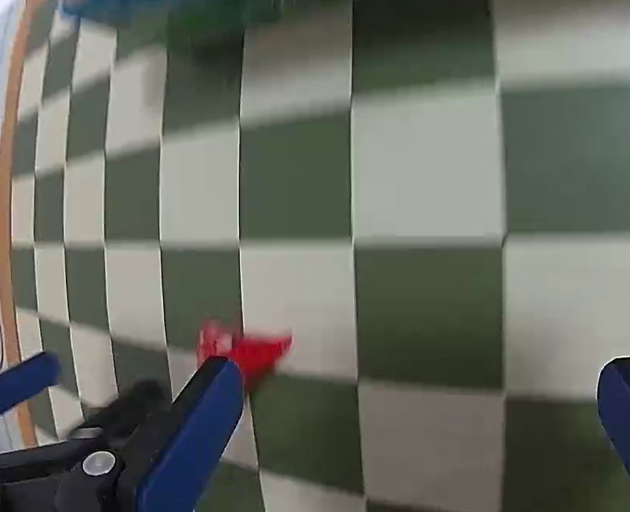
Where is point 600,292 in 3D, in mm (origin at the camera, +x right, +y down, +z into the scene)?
(130, 18, 194)

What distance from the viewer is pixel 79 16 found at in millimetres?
245

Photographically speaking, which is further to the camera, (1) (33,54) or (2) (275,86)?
(1) (33,54)

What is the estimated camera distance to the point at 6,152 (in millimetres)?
549

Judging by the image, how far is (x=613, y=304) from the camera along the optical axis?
190mm

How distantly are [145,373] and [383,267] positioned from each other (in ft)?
0.775

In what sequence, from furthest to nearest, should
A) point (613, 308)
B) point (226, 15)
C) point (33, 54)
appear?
1. point (33, 54)
2. point (226, 15)
3. point (613, 308)

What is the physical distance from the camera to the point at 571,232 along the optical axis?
20.0 cm

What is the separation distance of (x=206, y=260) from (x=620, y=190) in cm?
25.6

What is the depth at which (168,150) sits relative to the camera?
34.7cm

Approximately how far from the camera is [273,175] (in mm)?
292

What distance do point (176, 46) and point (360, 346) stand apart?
0.244m

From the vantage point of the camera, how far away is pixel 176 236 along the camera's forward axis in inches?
13.55

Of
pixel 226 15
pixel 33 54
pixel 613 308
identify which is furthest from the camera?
pixel 33 54

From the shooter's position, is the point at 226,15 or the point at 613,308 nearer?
the point at 613,308

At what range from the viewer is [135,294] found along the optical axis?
0.378 m

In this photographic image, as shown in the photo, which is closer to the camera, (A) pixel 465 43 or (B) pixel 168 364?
(A) pixel 465 43

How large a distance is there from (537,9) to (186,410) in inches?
9.10

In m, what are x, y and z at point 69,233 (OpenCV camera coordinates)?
(-0.248, -0.019, 0.439)

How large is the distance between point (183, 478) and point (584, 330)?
0.189 m

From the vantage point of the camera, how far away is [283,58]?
28.5 cm

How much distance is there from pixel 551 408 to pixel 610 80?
163 mm

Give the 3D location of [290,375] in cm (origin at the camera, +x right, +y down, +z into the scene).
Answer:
(-1.7, 7.4, 29.3)
